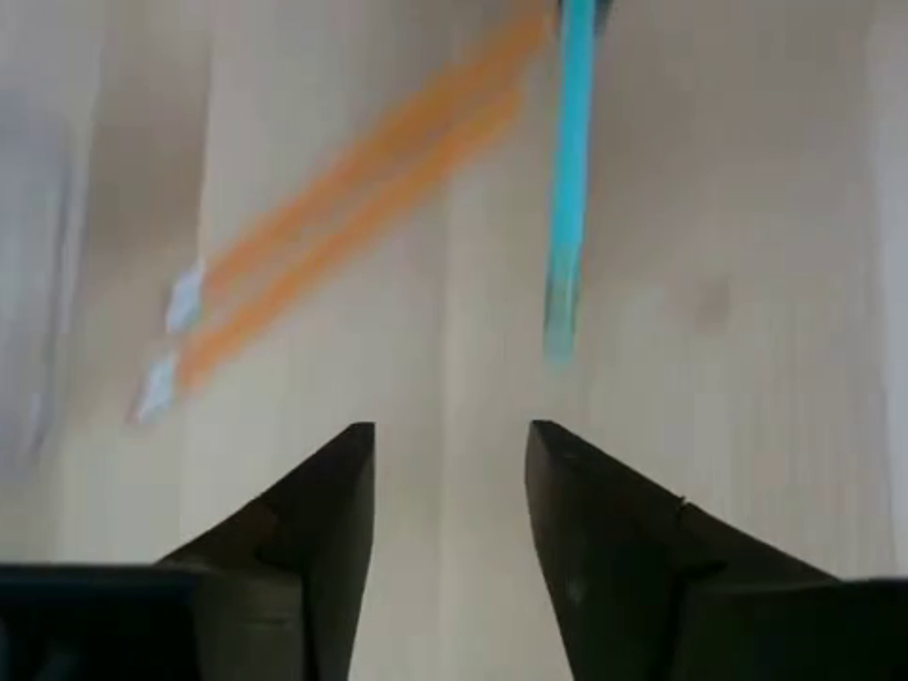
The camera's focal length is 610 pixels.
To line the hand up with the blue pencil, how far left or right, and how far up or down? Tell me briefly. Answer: Roughly 0.055 m to the right and 0.086 m up.
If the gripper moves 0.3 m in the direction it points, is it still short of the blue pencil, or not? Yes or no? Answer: No
